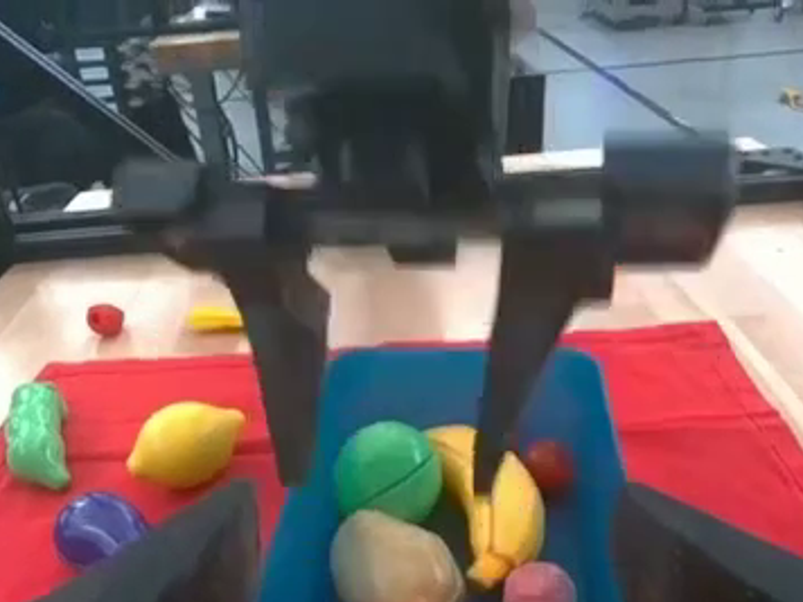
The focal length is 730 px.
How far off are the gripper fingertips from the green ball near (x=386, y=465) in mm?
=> Roughly 206 millimeters
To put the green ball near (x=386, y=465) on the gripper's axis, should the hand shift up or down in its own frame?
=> Down
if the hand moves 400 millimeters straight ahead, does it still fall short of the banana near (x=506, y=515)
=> Nope
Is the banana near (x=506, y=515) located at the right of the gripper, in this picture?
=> Yep
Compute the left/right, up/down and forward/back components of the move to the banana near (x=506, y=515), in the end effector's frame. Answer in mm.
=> Right 45 millimeters, down 96 millimeters, forward 174 millimeters
